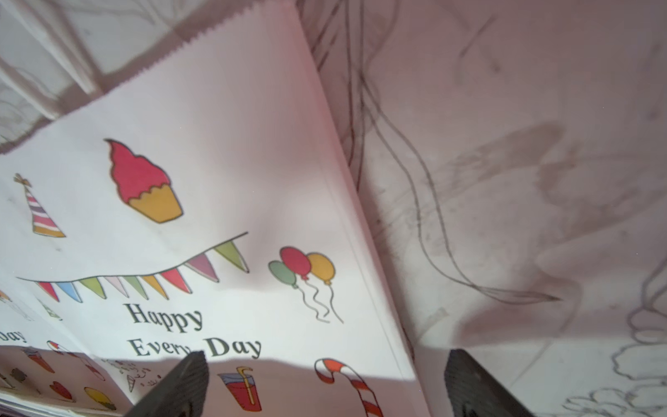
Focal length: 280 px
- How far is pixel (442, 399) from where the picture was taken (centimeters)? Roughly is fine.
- Pixel (442, 399) has a depth from the camera of 12 cm.
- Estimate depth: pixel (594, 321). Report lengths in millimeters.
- From the lens, pixel (594, 321) is about 80 mm away.
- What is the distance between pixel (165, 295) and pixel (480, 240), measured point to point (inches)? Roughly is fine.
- Going straight from pixel (165, 295) to pixel (480, 240) covers 5 in.
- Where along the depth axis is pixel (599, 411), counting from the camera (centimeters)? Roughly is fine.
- In camera coordinates, pixel (599, 411) has a depth of 10 cm.
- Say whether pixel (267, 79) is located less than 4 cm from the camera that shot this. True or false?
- False
